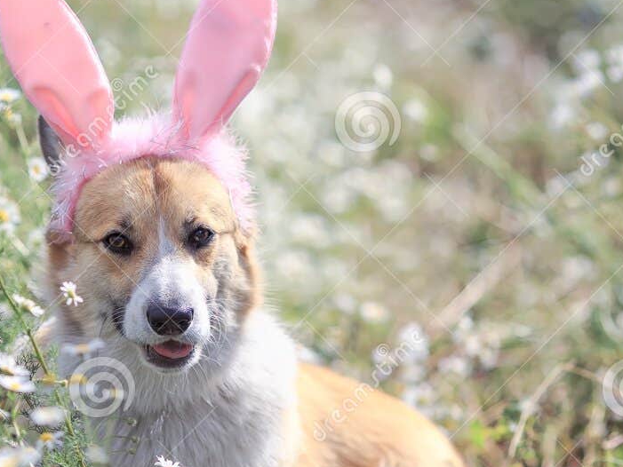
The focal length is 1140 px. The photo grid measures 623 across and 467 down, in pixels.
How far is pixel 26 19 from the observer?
2795mm

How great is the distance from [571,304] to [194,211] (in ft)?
7.76

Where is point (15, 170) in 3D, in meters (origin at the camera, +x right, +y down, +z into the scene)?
(-0.95, -0.20, 3.61)

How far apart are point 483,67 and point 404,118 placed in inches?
36.6

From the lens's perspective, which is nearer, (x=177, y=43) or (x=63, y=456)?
(x=63, y=456)

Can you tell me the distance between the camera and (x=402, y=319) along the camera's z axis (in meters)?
4.89

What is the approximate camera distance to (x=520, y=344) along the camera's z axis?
4.46 meters

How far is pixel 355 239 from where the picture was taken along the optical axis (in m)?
5.15

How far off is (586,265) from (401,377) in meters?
1.12

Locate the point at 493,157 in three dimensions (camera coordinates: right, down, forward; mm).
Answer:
(772, -322, 4922)

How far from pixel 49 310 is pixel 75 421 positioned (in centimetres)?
52

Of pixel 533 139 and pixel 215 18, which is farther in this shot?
pixel 533 139

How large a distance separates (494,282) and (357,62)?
6.35 feet

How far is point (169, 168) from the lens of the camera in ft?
9.62

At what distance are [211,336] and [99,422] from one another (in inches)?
14.4

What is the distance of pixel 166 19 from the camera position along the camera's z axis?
616cm

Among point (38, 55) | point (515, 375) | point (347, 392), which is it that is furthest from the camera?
point (515, 375)

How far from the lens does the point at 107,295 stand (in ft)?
9.36

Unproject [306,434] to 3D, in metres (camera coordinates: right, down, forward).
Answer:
(-0.02, 0.58, 3.27)

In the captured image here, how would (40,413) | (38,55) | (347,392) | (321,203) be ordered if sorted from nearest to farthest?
(40,413) → (38,55) → (347,392) → (321,203)

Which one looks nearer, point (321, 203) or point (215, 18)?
point (215, 18)

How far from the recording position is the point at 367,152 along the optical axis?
569cm

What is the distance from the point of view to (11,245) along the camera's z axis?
9.58 ft
